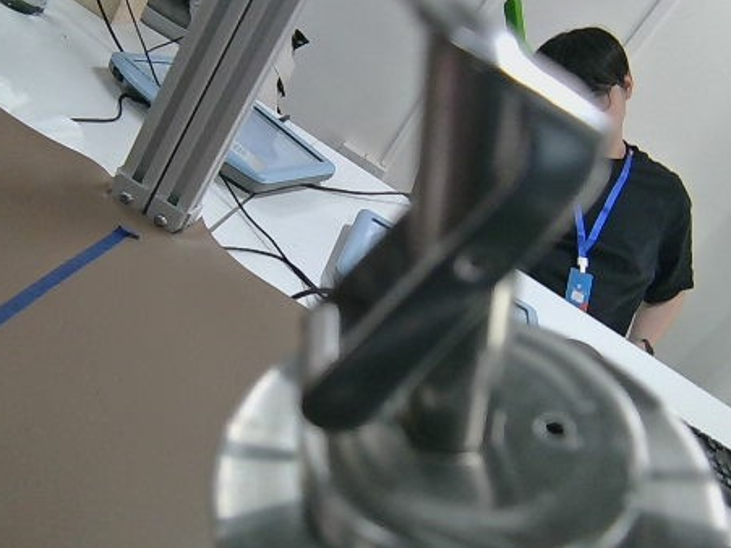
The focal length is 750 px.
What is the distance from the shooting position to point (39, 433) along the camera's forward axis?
1.260 feet

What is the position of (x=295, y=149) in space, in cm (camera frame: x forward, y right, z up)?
(111.4, -10.4, 18.5)

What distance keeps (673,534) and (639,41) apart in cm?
239.6

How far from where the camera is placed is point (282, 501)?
14.4 centimetres

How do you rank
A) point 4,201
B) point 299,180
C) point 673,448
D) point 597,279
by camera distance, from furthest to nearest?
point 597,279 → point 299,180 → point 4,201 → point 673,448

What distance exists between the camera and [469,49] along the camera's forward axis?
0.366 ft

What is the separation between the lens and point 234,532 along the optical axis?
0.141m

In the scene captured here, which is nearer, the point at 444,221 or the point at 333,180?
the point at 444,221

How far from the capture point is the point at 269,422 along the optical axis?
0.528ft

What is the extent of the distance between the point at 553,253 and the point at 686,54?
43.59 inches

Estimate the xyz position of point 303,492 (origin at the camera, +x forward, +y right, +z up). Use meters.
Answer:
(0.143, -0.012, -0.042)

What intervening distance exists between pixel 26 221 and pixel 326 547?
0.452 m

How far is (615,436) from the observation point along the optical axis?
0.480ft

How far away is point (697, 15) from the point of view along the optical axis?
7.315 feet

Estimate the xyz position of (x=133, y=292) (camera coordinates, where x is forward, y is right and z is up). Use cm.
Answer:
(51.8, -16.1, -1.3)

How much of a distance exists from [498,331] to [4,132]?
0.563 m

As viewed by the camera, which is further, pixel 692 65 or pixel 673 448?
pixel 692 65

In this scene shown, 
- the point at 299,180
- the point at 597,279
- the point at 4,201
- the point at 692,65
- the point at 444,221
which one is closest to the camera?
the point at 444,221

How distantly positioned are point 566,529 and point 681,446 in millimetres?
38

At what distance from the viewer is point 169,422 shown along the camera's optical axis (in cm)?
44.0

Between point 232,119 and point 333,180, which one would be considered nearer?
point 232,119

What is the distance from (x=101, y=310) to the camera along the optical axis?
0.485 metres

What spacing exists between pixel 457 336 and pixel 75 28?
113.5 cm
